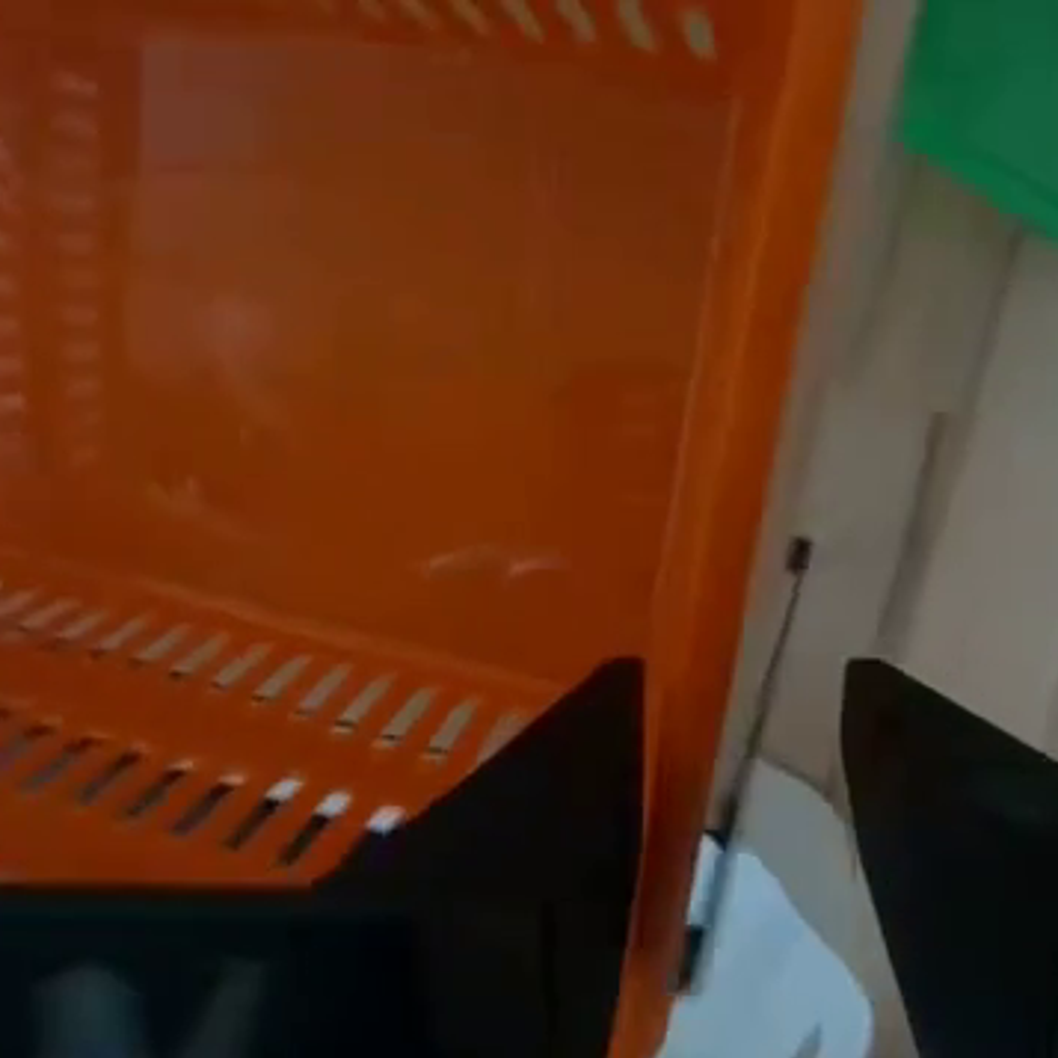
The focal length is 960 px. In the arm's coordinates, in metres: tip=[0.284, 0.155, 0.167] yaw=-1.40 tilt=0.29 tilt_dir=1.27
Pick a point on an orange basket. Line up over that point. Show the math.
Orange basket: at (309, 386)
Spot straight below the gripper: (761, 709)
Offset right in the picture ≈ -0.093 m
Offset up in the picture ≈ 0.032 m
Picture right, in the arm's axes = (cos(yaw), sin(yaw)) = (cos(-1.40), sin(-1.40)) = (0.170, -0.985)
Picture up, in the arm's axes = (-sin(yaw), cos(yaw)) = (0.985, 0.170)
Move = offset right × picture right + offset up × picture up = -0.093 × (0.170, -0.985) + 0.032 × (0.985, 0.170) = (0.016, 0.097) m
Target = tip + move = (0.284, 0.155) + (0.016, 0.097) = (0.300, 0.252) m
Length of the move = √(0.016² + 0.097²) = 0.098 m
Already lined up (within 0.02 m)? 0.098 ≥ 0.02, so no
